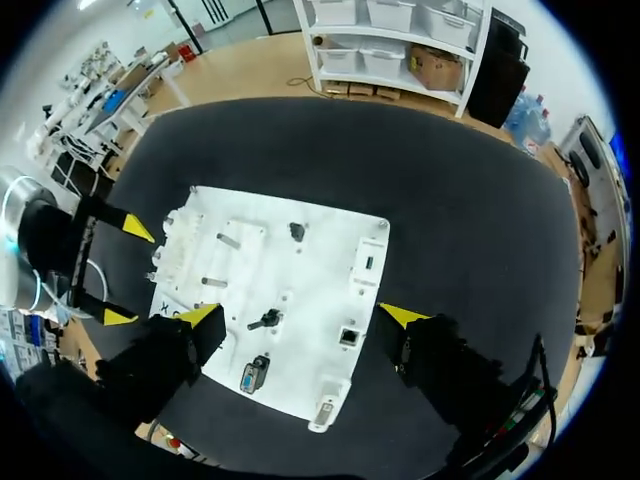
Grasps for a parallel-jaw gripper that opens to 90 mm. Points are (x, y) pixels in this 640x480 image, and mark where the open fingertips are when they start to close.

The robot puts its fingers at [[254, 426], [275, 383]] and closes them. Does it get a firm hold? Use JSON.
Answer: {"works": false, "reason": "slips"}

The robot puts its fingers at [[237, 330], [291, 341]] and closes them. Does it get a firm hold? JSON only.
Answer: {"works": false, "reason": "misses"}

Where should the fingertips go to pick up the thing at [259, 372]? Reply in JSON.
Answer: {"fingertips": [[244, 365], [276, 377]]}

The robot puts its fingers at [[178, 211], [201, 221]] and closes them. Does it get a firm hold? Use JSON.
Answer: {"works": false, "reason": "slips"}

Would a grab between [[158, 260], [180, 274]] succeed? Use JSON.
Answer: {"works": true}

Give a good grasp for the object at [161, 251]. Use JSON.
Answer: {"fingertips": [[165, 240], [188, 248]]}

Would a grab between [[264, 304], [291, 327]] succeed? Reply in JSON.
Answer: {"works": true}

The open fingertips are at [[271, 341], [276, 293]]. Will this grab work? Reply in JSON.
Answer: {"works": true}

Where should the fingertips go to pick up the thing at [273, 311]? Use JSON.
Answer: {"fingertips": [[259, 298], [282, 342]]}

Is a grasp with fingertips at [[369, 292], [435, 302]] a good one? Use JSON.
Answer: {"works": false, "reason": "finger_hits_object"}

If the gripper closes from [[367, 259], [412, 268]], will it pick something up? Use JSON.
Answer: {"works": false, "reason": "finger_hits_object"}

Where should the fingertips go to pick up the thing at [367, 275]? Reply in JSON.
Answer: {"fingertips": [[343, 260], [390, 271]]}

